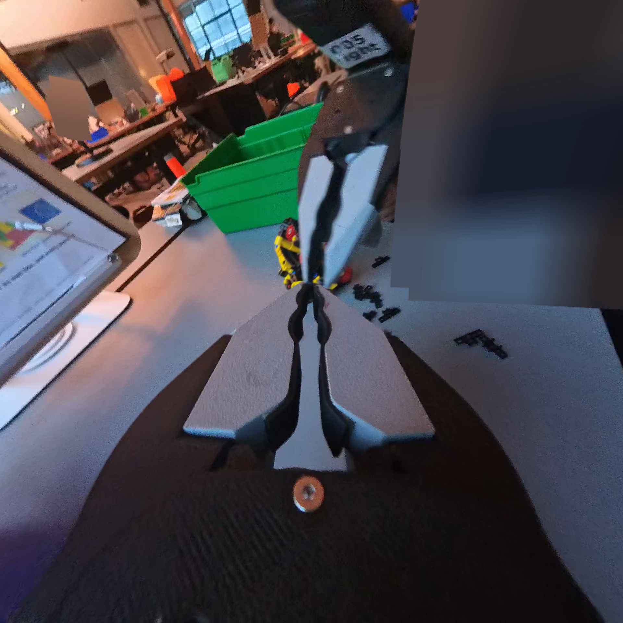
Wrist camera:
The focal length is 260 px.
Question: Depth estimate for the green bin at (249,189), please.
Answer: Around 37.9 centimetres.

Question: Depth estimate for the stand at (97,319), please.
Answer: Around 39.0 centimetres.

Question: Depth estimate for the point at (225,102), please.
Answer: Around 252.9 centimetres.

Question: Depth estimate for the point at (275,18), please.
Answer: Around 437.8 centimetres.

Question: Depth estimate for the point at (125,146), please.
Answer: Around 170.7 centimetres.

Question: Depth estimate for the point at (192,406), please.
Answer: Around 7.0 centimetres.

